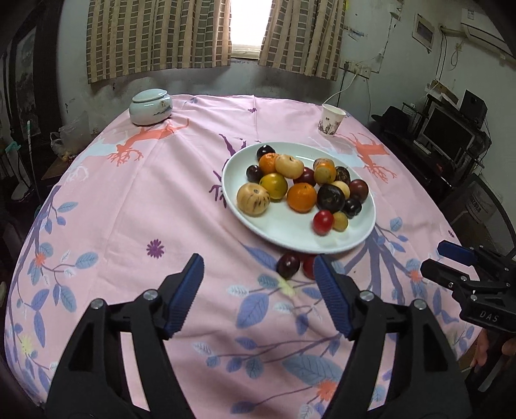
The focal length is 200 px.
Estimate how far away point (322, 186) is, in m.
0.292
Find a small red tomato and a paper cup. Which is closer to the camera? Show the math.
Small red tomato: at (323, 220), depth ≈ 25.6 cm
Paper cup: at (332, 115), depth ≈ 47.2 cm
Depths: 25.6 < 47.2
Answer: small red tomato
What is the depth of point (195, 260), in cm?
10.5
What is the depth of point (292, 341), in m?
0.168
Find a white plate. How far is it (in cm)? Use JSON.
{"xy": [283, 227], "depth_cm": 27.2}
